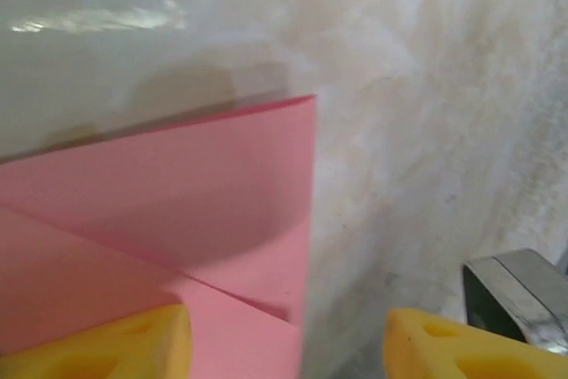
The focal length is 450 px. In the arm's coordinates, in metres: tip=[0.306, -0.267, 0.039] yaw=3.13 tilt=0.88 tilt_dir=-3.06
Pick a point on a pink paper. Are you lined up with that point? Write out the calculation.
Pink paper: pixel (204, 199)
Where the gripper would land, going straight down: (221, 287)
Error right in the image ≈ -0.002 m
Error up in the image ≈ 0.024 m
Image right, in the arm's axes = (cos(yaw), sin(yaw)) = (cos(3.13), sin(3.13)) = (-1.000, 0.012)
Image up, in the arm's axes = (-sin(yaw), cos(yaw)) = (-0.012, -1.000)
Move = error right × image right + error up × image up = -0.002 × (-1.000, 0.012) + 0.024 × (-0.012, -1.000) = (0.002, -0.024) m
New position = tip + move = (0.306, -0.267) + (0.002, -0.024) = (0.308, -0.291) m
Distance to move = √(0.002² + (-0.024)²) = 0.024 m
Lined up (within 0.02 m)? 0.024 ≥ 0.02, so no
